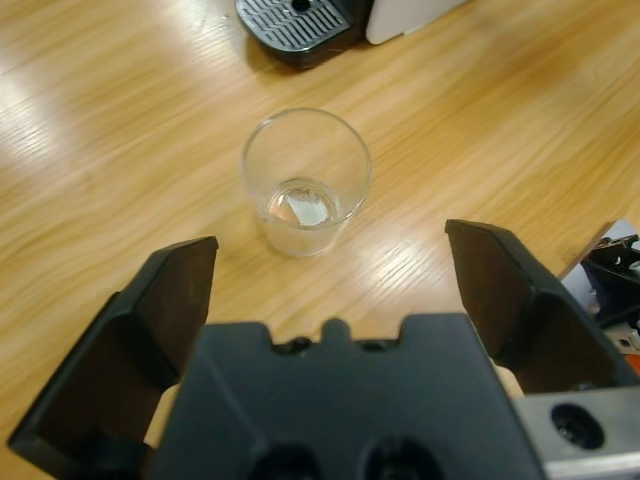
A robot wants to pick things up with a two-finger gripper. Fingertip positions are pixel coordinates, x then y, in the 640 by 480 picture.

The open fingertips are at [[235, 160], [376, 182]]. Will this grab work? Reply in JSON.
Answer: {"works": true}

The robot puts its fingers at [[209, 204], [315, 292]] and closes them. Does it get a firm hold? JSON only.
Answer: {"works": false, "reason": "slips"}

